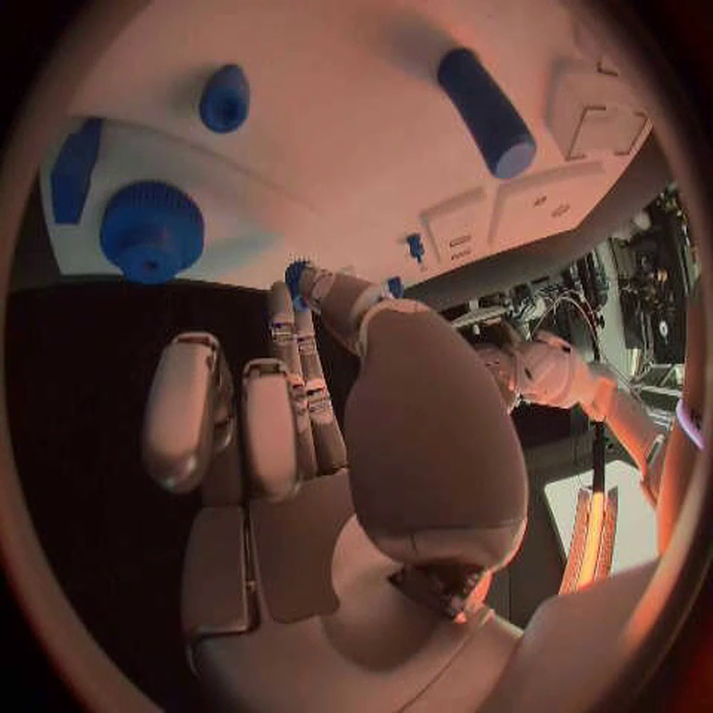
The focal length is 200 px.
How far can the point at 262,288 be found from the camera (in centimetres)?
19.5

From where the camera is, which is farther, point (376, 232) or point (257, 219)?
point (376, 232)

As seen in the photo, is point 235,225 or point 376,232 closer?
point 235,225

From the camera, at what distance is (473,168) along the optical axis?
0.091 m

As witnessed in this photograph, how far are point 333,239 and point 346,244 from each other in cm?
1.5

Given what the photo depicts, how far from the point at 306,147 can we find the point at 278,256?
0.299 ft

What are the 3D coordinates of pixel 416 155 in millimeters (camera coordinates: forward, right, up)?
(81, 34, 83)

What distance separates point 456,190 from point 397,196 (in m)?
0.045

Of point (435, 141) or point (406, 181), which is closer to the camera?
point (435, 141)

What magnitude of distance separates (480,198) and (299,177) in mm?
133

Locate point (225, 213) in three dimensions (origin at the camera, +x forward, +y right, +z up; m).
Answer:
(0.089, -0.070, 0.064)

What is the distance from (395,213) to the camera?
131 mm

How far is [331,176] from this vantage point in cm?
8.7

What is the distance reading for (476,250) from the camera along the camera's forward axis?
0.673ft

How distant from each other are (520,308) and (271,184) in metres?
1.668

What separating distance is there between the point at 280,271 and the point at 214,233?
76 millimetres

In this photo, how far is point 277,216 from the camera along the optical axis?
107mm

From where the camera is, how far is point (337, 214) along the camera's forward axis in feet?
0.395

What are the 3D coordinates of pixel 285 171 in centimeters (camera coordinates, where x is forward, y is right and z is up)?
(7.7, -3.1, 7.0)

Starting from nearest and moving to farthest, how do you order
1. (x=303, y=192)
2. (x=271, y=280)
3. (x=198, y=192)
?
(x=198, y=192) → (x=303, y=192) → (x=271, y=280)

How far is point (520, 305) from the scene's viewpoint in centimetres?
113.3

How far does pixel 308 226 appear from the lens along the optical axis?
0.126 meters

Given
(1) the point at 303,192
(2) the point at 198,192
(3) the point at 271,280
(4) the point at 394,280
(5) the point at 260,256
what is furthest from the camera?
(4) the point at 394,280
